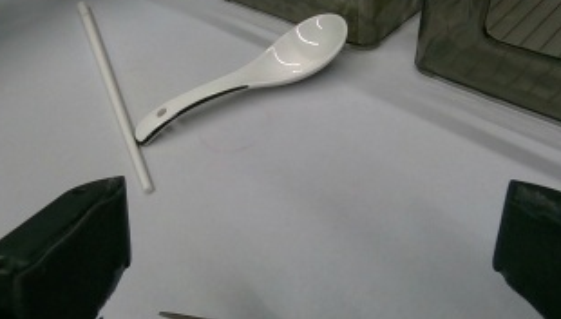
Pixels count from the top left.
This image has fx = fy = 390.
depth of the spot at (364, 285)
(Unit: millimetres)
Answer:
148mm
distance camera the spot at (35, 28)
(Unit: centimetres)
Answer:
34.1cm
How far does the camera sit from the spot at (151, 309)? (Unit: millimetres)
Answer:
153mm
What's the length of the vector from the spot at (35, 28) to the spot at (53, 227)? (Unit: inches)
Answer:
14.0in
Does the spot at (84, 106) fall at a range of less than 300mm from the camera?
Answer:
Yes
